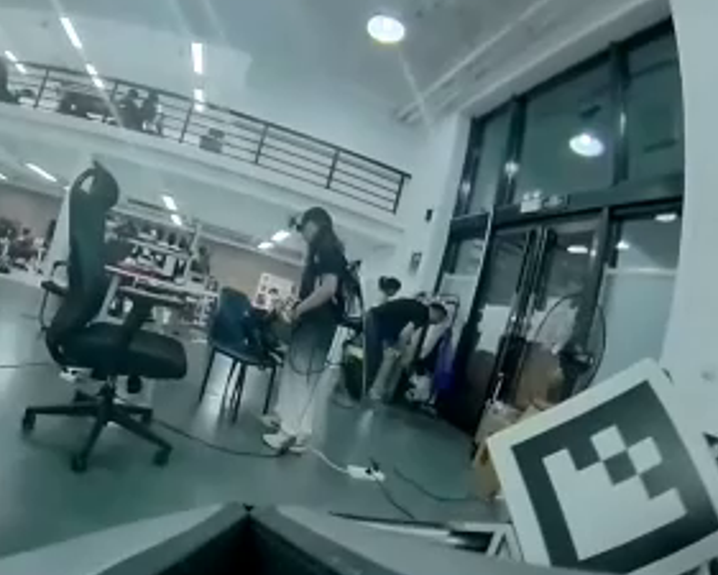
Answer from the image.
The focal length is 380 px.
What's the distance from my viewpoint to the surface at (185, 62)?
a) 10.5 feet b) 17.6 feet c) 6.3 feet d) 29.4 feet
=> b
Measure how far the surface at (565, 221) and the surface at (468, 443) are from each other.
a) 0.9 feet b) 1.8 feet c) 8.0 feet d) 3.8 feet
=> c
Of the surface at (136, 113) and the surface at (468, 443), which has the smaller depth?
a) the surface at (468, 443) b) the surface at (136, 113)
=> a
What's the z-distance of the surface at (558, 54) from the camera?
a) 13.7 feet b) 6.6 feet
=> a
